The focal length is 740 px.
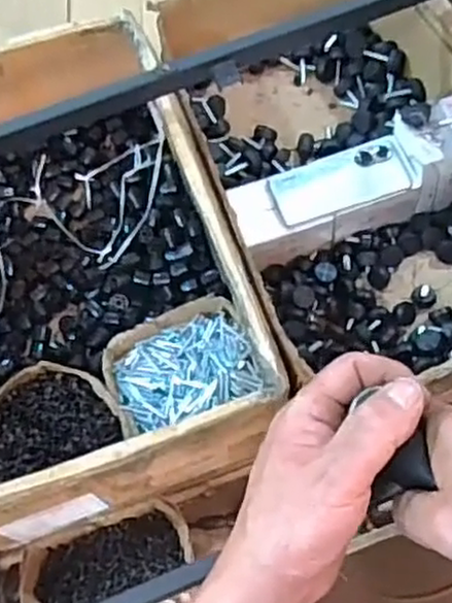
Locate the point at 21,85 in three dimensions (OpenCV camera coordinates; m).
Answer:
(-0.245, -0.259, 0.917)

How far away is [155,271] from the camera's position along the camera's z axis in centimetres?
90.6

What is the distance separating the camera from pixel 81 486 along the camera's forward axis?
0.689 m

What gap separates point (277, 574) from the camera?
0.372m

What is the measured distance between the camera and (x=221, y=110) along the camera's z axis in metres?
1.031

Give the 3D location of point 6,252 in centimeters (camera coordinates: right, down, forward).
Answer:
(-27.5, -6.1, 95.4)

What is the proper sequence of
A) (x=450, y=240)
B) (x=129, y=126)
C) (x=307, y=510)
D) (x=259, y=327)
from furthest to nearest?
(x=129, y=126) > (x=450, y=240) > (x=259, y=327) > (x=307, y=510)

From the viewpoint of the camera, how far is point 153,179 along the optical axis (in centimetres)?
94.2

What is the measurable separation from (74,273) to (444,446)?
25.35 inches

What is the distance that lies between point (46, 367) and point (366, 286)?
38.4 centimetres

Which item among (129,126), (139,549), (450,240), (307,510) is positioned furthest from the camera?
(129,126)

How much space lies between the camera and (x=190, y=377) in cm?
80.9

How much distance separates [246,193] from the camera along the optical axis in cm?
89.3

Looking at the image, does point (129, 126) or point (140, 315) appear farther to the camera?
point (129, 126)

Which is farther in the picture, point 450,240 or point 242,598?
point 450,240

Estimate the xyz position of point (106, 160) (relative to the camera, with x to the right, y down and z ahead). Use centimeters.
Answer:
(-15.6, -18.5, 99.2)

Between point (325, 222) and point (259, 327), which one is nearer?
point (259, 327)

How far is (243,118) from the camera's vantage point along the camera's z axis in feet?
3.438

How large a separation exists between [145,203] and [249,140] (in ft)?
0.562

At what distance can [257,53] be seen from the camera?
0.828m

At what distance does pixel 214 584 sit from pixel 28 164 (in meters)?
0.751

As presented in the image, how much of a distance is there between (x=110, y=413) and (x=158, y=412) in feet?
0.163

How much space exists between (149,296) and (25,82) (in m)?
0.298
